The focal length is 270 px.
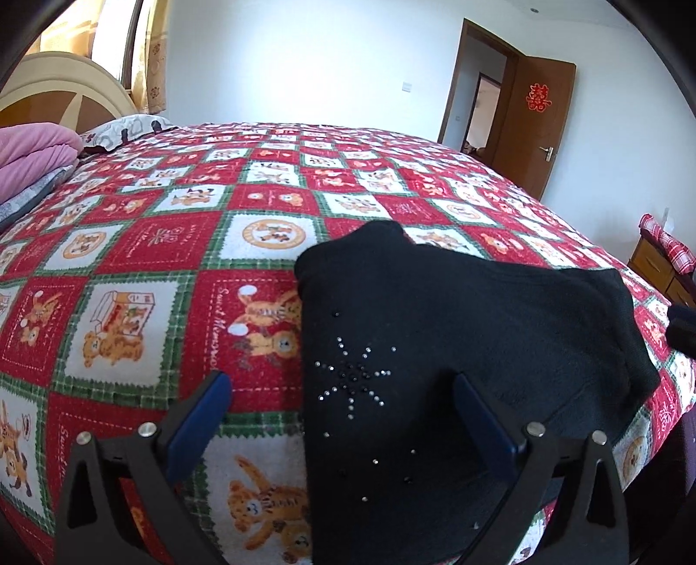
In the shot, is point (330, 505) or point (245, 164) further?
point (245, 164)

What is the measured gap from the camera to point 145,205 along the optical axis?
8.99 inches

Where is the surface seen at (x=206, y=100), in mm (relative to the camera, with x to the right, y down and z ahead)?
(-1081, -1588, 1512)

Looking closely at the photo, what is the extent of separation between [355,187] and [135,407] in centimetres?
36.3

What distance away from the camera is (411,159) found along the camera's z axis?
0.59 meters

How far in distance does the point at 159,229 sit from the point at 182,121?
7.441 feet

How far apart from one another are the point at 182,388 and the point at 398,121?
8.437ft

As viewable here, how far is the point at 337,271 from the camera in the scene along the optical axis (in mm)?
143

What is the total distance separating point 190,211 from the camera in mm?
221

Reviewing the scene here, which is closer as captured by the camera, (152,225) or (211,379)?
(211,379)

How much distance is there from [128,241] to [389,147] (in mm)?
836

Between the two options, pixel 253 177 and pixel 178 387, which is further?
pixel 253 177

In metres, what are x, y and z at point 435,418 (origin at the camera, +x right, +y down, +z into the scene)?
(0.041, 0.053, 0.102)

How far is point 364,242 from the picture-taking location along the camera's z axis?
0.16m

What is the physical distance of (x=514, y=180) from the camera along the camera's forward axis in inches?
83.90

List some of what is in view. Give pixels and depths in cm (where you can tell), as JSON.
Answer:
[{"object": "wooden nightstand", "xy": [657, 265]}, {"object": "brown door", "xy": [535, 126], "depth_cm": 165.6}, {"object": "patterned pillow", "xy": [126, 128]}, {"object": "wooden headboard", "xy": [57, 91]}, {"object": "red checked bedspread", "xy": [144, 244], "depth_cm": 17.2}]

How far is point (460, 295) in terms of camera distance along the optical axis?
14.4 centimetres

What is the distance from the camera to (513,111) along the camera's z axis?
185.5 centimetres
